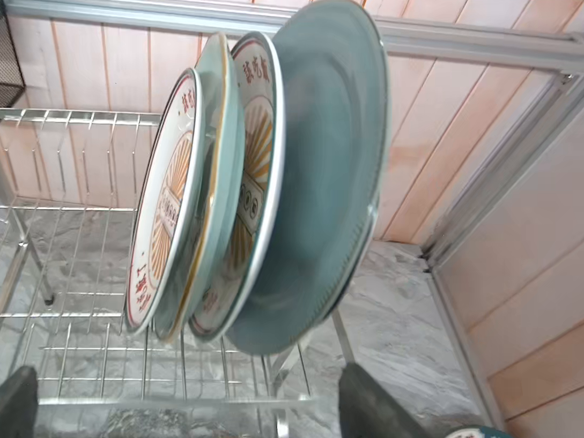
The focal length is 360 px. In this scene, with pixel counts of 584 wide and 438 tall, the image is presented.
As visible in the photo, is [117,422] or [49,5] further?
[117,422]

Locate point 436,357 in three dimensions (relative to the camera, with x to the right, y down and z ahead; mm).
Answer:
(203, 194, 659)

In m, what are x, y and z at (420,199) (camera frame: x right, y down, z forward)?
(0.216, -0.037, 0.742)

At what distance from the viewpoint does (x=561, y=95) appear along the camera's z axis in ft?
1.911

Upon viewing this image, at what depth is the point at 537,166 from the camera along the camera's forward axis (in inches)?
25.37

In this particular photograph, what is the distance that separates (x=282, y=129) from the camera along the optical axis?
171mm

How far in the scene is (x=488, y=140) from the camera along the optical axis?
66.2cm

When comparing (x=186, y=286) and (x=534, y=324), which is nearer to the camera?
(x=186, y=286)

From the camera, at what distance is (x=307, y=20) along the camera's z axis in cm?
23.7

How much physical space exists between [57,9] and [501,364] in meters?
0.813

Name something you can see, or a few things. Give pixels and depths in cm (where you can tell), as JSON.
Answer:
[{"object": "pale green plate", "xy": [227, 143], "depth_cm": 16.7}, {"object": "round orange-sunburst plate", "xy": [162, 221]}, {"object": "big grey-blue plate", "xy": [320, 175]}]

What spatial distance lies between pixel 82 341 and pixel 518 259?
0.670m

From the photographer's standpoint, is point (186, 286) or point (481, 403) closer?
point (186, 286)

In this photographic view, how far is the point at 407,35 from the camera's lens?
19.06 inches

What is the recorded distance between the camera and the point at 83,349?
0.485 meters

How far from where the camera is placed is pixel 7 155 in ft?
1.823

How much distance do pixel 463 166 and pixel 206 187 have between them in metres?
0.610

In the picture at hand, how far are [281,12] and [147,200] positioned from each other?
304mm
